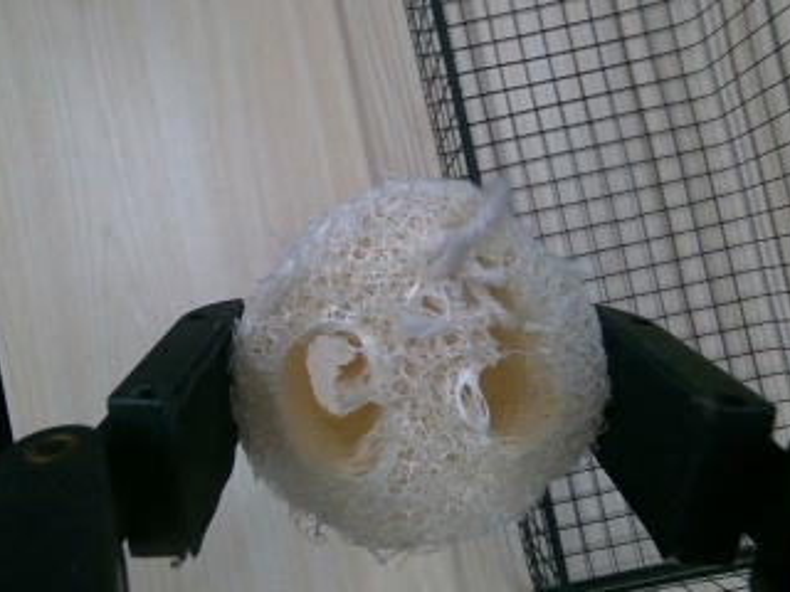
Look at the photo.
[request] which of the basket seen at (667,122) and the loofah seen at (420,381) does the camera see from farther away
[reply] basket
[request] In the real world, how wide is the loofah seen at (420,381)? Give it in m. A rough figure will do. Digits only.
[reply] 0.05
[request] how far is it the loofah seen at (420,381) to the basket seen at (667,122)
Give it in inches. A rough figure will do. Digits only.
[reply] 11
